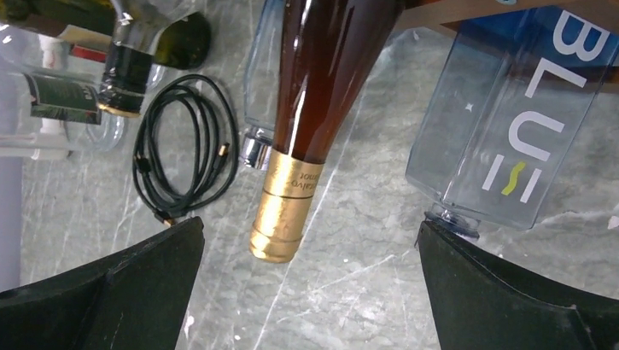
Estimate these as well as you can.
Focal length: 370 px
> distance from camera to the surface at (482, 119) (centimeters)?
17.6 centimeters
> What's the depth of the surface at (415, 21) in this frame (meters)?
0.195 meters
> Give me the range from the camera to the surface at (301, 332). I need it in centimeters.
36.5 centimeters
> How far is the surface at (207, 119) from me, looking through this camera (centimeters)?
43.6 centimeters
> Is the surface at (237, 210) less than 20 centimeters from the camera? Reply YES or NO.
NO
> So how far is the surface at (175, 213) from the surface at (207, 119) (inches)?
4.9 inches
